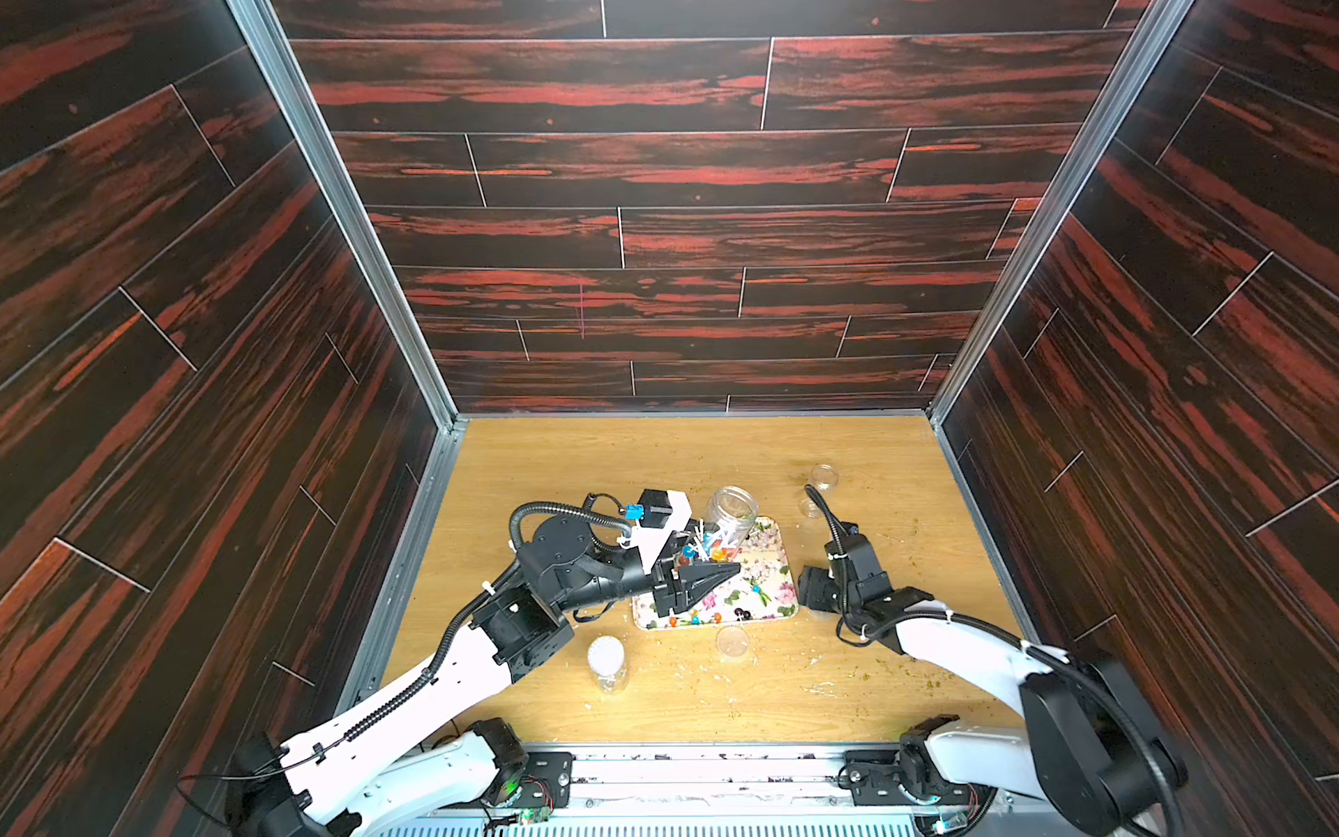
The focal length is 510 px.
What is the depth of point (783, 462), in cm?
113.2
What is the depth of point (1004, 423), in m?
1.012
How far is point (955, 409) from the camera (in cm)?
120.8
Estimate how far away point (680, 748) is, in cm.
79.2
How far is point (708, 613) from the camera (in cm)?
90.5
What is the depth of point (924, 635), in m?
0.584
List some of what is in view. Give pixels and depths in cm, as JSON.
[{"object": "jar with white lid", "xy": [606, 653], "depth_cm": 76.2}]
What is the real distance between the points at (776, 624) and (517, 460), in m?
0.657
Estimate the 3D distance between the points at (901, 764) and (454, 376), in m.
1.119
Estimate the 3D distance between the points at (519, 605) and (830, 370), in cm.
87.6
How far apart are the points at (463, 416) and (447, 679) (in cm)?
89.0
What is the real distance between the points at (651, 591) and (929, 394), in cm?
96.7
